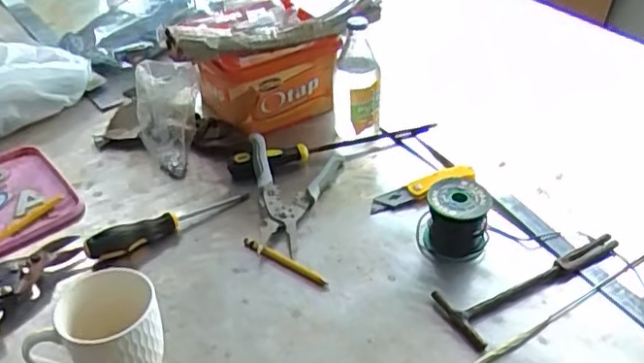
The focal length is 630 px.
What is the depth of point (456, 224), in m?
0.692
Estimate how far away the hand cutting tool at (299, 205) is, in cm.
79.1
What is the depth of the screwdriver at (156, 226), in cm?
76.2
